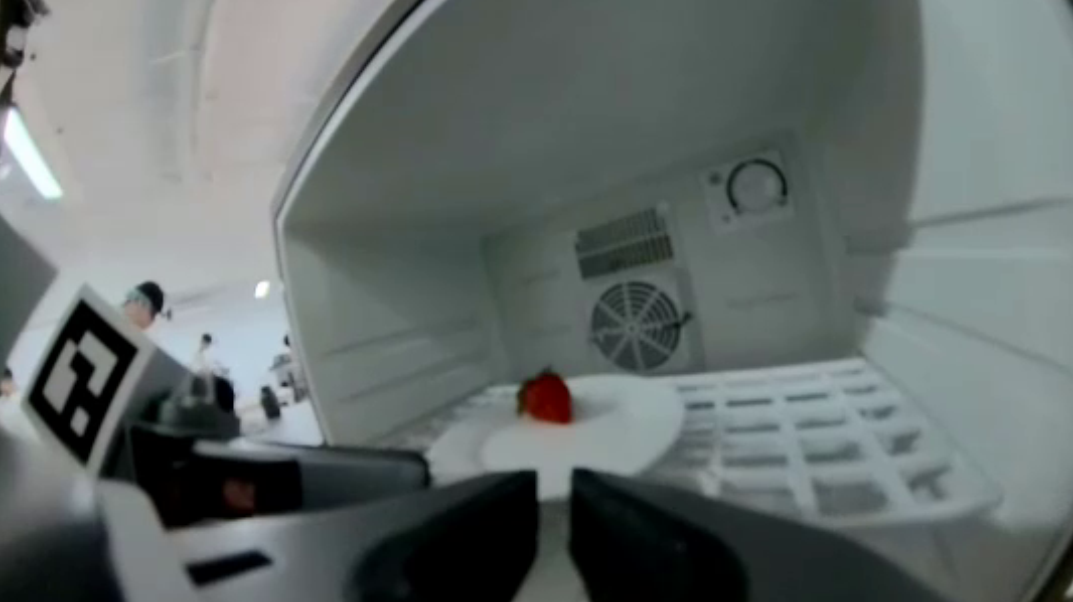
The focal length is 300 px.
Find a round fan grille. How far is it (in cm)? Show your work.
Location: (635, 325)
Endpoints: (593, 314), (678, 337)
Apparent span = sqrt((678 - 593)^2 + (337 - 314)^2) = 88 px
Actual span ≈ 7.9 cm
Depth = focal length * actual span / apparent span = 300 * 7.9 / 88 = 26.9 cm
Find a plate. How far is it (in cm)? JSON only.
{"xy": [592, 423], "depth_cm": 18.1}
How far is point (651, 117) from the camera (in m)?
0.157
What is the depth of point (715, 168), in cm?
20.3
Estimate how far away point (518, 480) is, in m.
0.090
